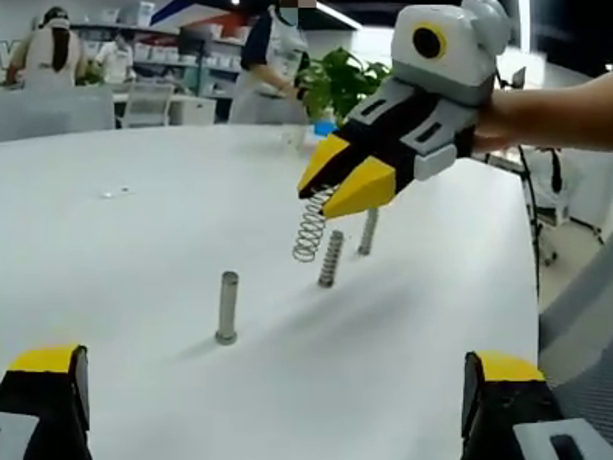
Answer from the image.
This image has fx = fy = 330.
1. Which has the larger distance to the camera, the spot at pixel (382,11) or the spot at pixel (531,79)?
The spot at pixel (382,11)
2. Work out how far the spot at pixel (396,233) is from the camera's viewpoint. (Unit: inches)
19.1 inches
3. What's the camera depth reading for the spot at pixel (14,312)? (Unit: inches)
7.1 inches
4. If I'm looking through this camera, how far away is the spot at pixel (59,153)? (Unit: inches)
23.8 inches
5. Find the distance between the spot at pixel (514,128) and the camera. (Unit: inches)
8.8 inches
